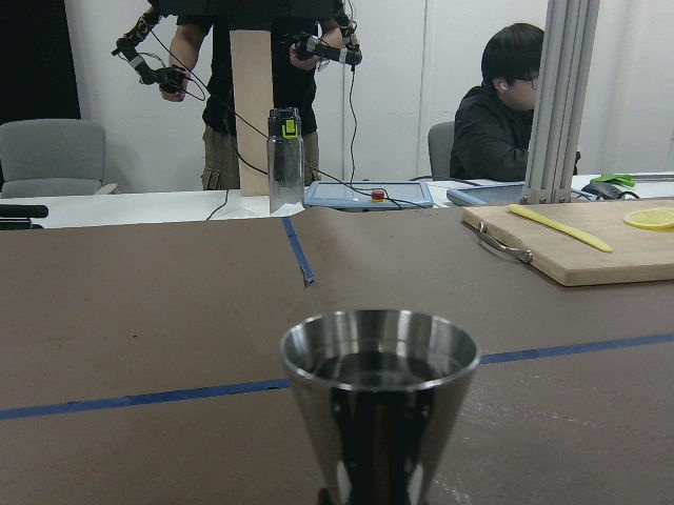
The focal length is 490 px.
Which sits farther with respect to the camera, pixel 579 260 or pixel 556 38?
pixel 556 38

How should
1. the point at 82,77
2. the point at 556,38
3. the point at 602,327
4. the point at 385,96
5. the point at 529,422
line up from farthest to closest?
the point at 385,96 → the point at 82,77 → the point at 556,38 → the point at 602,327 → the point at 529,422

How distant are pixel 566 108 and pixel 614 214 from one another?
16.6 cm

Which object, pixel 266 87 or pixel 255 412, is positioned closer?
pixel 255 412

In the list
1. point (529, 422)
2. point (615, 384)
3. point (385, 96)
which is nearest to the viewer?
point (529, 422)

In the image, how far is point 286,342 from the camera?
18.8 cm

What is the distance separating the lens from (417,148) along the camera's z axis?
2.711 metres

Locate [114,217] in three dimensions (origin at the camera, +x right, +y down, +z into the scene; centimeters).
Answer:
(-49.2, -8.4, 108.0)

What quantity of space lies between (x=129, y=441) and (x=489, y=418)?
0.656 ft

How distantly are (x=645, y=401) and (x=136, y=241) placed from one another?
0.528 meters

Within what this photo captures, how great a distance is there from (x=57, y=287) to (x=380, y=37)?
235.9 centimetres

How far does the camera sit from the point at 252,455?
0.832 feet

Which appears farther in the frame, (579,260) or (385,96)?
(385,96)

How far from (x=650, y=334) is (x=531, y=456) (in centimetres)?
18.9

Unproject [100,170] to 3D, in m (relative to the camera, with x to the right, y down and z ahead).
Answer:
(-1.024, -0.365, 2.116)

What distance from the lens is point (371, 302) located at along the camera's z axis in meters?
0.425

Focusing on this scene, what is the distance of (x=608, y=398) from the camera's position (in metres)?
0.299

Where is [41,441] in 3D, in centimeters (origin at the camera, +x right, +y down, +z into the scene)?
(-16.0, 10.0, 26.3)

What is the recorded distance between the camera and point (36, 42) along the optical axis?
208.4 cm

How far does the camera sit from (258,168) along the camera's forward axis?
1.260 m

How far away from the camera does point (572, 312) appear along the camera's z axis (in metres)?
0.407

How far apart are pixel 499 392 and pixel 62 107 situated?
241.7 centimetres

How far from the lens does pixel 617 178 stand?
1411mm
